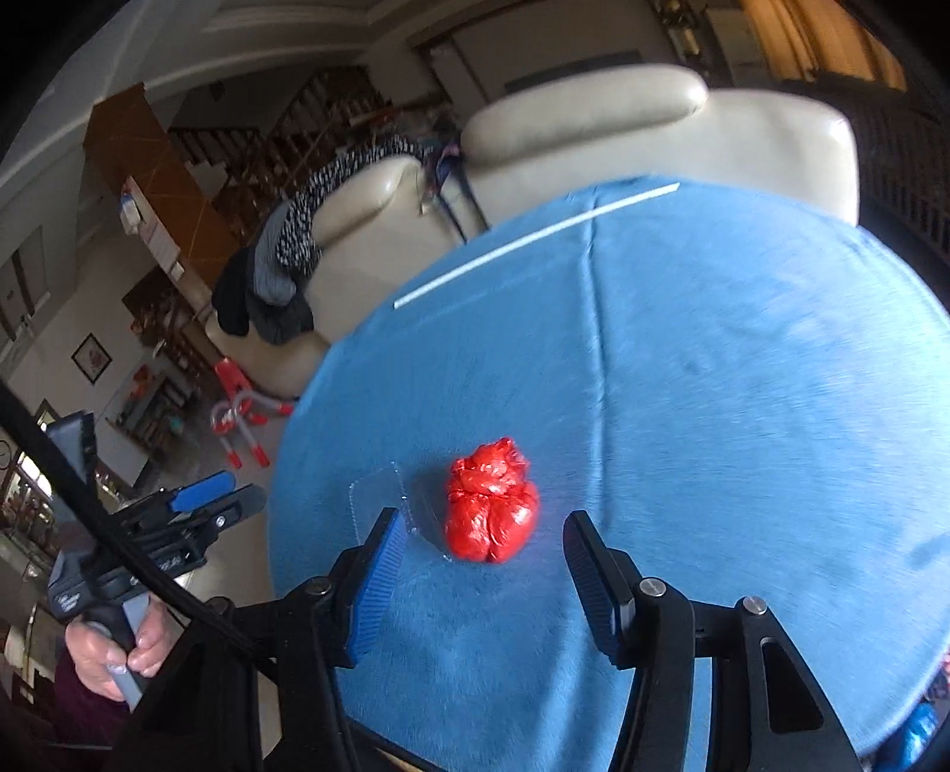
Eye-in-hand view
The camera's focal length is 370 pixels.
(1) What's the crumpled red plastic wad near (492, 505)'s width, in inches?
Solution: ~2.1 inches.
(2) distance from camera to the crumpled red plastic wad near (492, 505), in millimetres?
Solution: ~207 millimetres.
